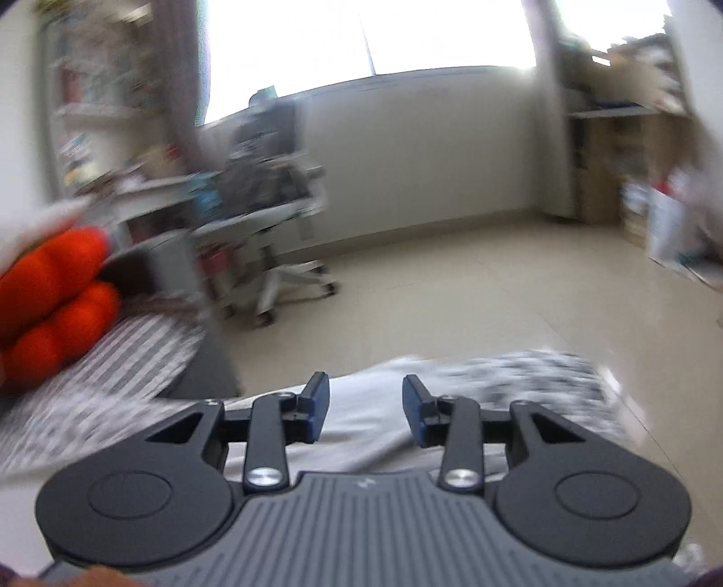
- the spot at pixel (386, 249) or the spot at pixel (155, 252) farther away: The spot at pixel (386, 249).
- far object the spot at pixel (422, 221) vs the spot at pixel (295, 365): The spot at pixel (422, 221).
- distance from camera to the spot at pixel (463, 269): 1.46 metres.
- real distance the spot at pixel (572, 389) to the spot at pixel (422, 221): 1.98 metres.
- 3D distance between the spot at pixel (463, 269) and the spot at pixel (492, 210): 0.81 metres.
